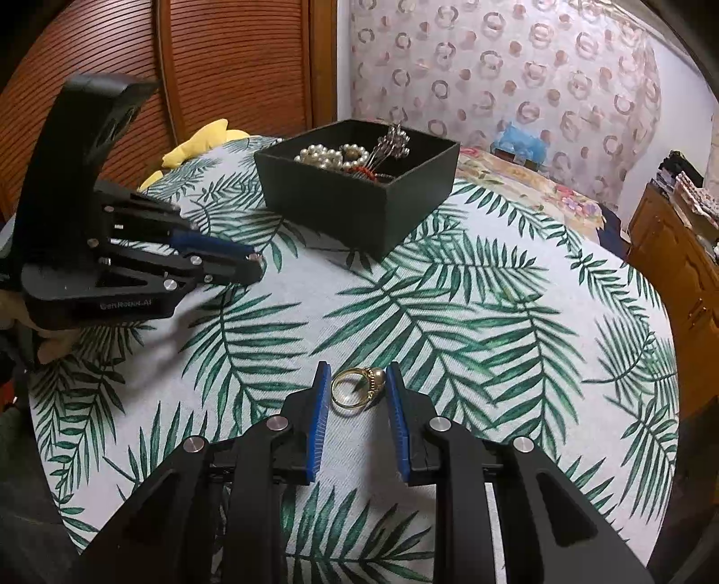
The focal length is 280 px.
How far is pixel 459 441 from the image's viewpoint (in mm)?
70

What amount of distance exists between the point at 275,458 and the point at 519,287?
7.10 inches

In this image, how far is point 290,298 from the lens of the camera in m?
0.167

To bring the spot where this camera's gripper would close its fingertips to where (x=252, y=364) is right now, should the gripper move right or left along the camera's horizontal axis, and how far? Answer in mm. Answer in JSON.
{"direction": "left", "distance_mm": 58}

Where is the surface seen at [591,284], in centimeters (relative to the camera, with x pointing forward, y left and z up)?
(17.3, -19.8, 1.6)

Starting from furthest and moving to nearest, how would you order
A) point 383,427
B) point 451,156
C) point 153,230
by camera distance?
point 451,156 → point 153,230 → point 383,427

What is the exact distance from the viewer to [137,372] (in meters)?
0.132

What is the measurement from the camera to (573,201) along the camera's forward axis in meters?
0.885

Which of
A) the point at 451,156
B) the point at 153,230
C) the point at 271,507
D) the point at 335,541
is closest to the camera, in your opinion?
the point at 271,507

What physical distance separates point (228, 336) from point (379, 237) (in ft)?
0.366

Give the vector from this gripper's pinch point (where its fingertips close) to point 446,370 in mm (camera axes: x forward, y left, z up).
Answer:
(7, -45, 1)

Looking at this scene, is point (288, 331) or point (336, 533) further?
point (288, 331)

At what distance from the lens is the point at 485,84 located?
126.8 centimetres

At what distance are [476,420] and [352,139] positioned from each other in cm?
28.2

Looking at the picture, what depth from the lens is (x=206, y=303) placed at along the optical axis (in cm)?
16.7

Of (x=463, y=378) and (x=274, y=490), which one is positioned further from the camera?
(x=463, y=378)

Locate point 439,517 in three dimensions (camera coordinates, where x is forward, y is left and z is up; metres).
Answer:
(0.051, -0.020, -0.053)

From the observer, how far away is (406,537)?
0.085 meters

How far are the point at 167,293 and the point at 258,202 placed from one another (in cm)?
16.7

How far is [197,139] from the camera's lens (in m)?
0.553

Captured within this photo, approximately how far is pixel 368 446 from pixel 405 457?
4.7 centimetres

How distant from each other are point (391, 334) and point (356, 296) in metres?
0.033

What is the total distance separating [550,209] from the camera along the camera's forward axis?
0.826 m

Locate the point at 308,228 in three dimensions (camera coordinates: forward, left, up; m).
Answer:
(0.213, 0.039, 0.059)

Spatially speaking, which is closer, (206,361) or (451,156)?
(206,361)

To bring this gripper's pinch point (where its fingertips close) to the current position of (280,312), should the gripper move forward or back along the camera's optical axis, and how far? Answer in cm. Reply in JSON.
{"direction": "forward", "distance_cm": 3.2}

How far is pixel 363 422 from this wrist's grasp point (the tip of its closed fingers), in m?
0.021
